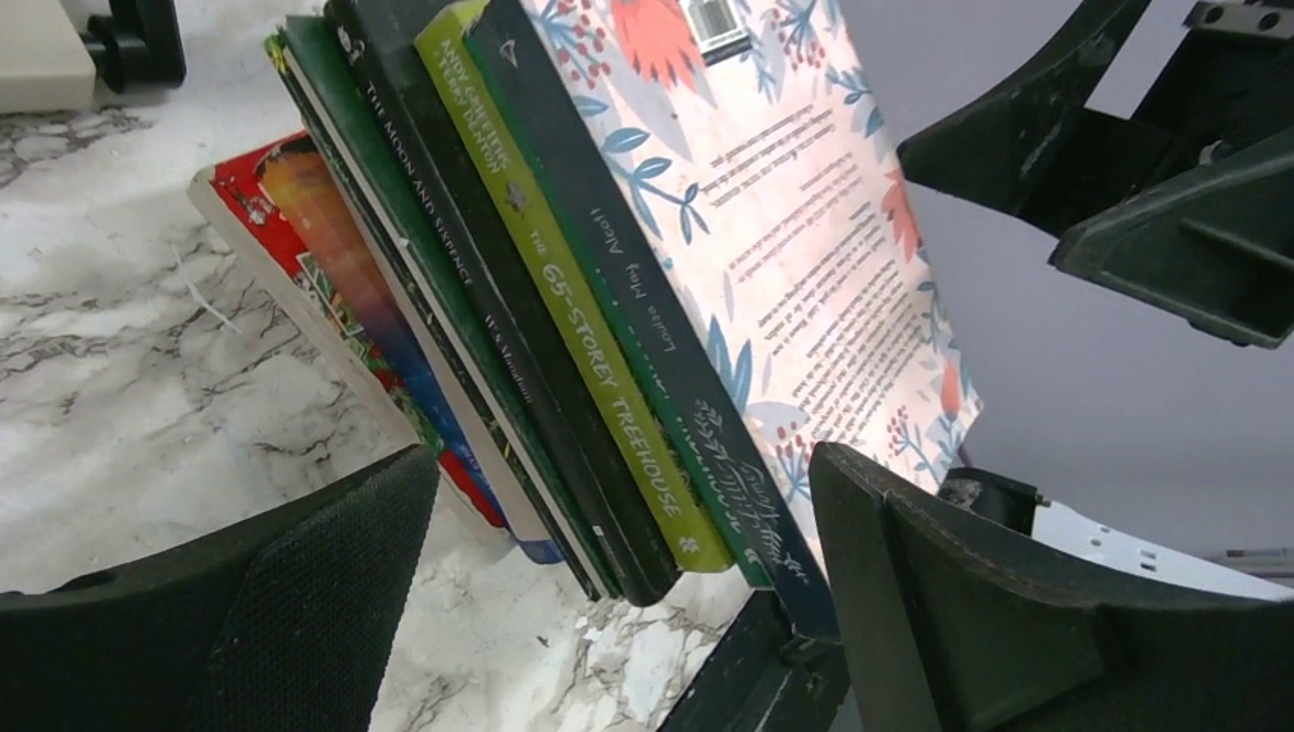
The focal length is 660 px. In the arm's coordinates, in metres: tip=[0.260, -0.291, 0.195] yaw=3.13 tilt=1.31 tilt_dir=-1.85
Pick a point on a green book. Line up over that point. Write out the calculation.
Green book: pixel (698, 548)
Going straight down, the gripper lands at: (317, 519)
Offset right in the image ~ 0.079 m
Offset up in the image ~ -0.014 m
Image right, in the arm's axes = (cos(yaw), sin(yaw)) = (cos(3.13), sin(3.13)) = (-1.000, 0.012)
Image up, in the arm's axes = (-sin(yaw), cos(yaw)) = (-0.012, -1.000)
Move = offset right * image right + offset up * image up = 0.079 * (-1.000, 0.012) + (-0.014) * (-0.012, -1.000) = (-0.079, 0.015) m
Target = tip + move = (0.260, -0.291) + (-0.079, 0.015) = (0.181, -0.276) m
Length of the move = sqrt((-0.079)**2 + 0.015**2) = 0.080 m
Lined up to begin with (within 0.02 m)? 0.080 >= 0.02, so no
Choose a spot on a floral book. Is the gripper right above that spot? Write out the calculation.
Floral book: pixel (721, 189)
Going straight down, the gripper lands at: (317, 519)
Offset right in the image ~ 0.023 m
Offset up in the image ~ 0.074 m
Image right, in the arm's axes = (cos(yaw), sin(yaw)) = (cos(3.13), sin(3.13)) = (-1.000, 0.012)
Image up, in the arm's axes = (-sin(yaw), cos(yaw)) = (-0.012, -1.000)
Move = offset right * image right + offset up * image up = 0.023 * (-1.000, 0.012) + 0.074 * (-0.012, -1.000) = (-0.024, -0.074) m
Target = tip + move = (0.260, -0.291) + (-0.024, -0.074) = (0.236, -0.365) m
Length of the move = sqrt((-0.024)**2 + (-0.074)**2) = 0.078 m
Lined up (within 0.02 m)? 0.078 >= 0.02, so no
